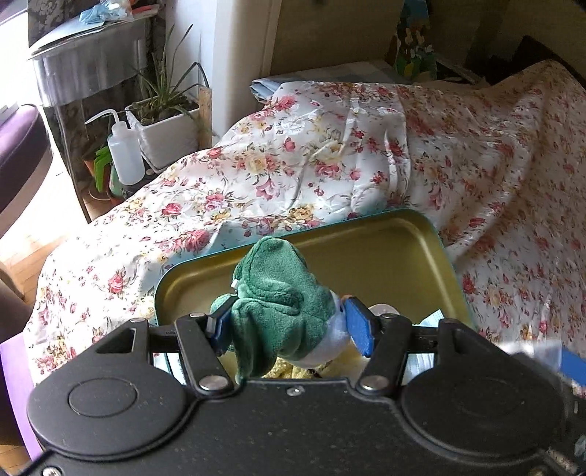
Q: How much distance lies between the green plush toy at (278,293) and the point at (342,115), point to point?
A: 24.8 centimeters
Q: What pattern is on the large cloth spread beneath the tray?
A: A floral print
Q: At what distance from the camera does the green plush toy at (278,293) appear?
A: 13.0 centimeters
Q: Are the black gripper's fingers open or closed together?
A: The gripper's fingers are open, with a gap between them.
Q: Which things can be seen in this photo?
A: In view are a black gripper, a tan tray with a teal rim, a crumpled green bundle, flowered fabric, a potted plant and a white spray bottle.
Q: Compute the norm of the vector from the point at (196,54) to the point at (202,110).
A: 11.4 centimeters
